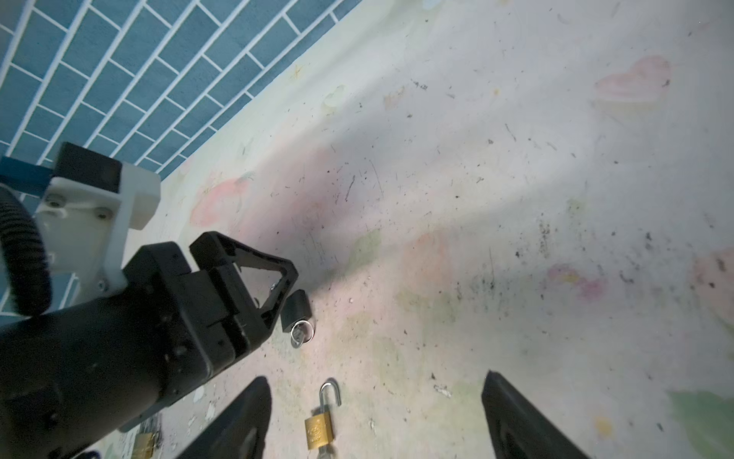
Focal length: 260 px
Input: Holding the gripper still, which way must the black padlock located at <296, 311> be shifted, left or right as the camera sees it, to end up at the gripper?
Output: right
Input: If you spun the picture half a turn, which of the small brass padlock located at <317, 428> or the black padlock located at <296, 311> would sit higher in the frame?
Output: the small brass padlock
